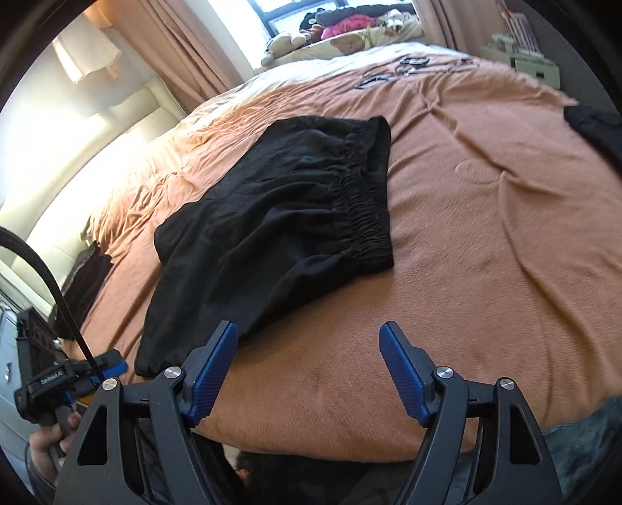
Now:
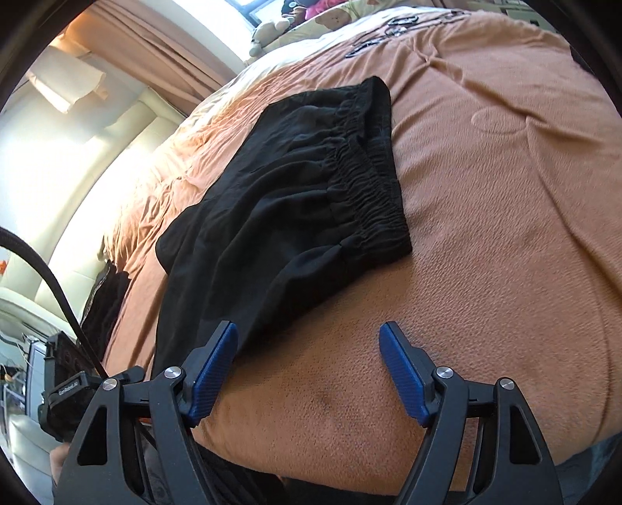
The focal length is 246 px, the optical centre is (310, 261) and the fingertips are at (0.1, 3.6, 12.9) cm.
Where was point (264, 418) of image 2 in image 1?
[260, 393]
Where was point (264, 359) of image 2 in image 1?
[260, 343]
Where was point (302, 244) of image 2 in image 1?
[306, 251]
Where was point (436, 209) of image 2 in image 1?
[415, 237]
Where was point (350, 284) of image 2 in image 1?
[343, 285]
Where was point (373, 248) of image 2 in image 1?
[365, 260]
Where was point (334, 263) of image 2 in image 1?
[334, 268]
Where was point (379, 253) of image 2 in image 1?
[370, 264]
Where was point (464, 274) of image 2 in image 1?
[432, 286]
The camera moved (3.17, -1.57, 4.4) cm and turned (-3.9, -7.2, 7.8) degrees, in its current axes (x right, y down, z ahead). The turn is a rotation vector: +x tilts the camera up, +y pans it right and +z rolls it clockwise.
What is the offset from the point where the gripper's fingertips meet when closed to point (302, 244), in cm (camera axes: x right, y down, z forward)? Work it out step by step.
In image 1: (306, 251)
Lens distortion: small
Without the rotation = (306, 251) rotated by (3.9, 7.2, -7.8) degrees = (335, 233)
Disparity in x = 335 − 302 = 33 px
Pixels from centre = 335 − 310 = 25 px
Depth = (focal length × move right − pixels from centre × move ahead) ÷ disparity = (246 × 3.17 − 25 × 4.4) ÷ 33 = (779.82 − 110) ÷ 33 = 669.82 ÷ 33 = 20.3 cm
Right of the camera = (x − centre x) × depth ÷ focal length = (302 − 310) × 20.3 ÷ 246 = -0.7 cm
Down from the camera = (y − centre y) × depth ÷ focal length = (244 − 261) × 20.3 ÷ 246 = -1.4 cm
Offset = (right, down, depth) − fingertips = (-0.7, -1.4, 20.3) − (0.1, 3.6, 12.9) = (-0.8, -5.0, 7.4) cm
Between the fingers? no
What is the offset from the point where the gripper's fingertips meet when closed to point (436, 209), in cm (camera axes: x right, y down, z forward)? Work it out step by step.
In image 1: (415, 237)
Lens distortion: too large to triangulate
Depth ≈ 16.0 cm
Right of the camera ≈ 9.2 cm
Down from the camera ≈ -3.7 cm
Offset = (right, down, depth) − fingertips = (9.2, -3.7, 16.0) − (0.1, 3.6, 12.9) = (9.1, -7.3, 3.1) cm
Between the fingers? no
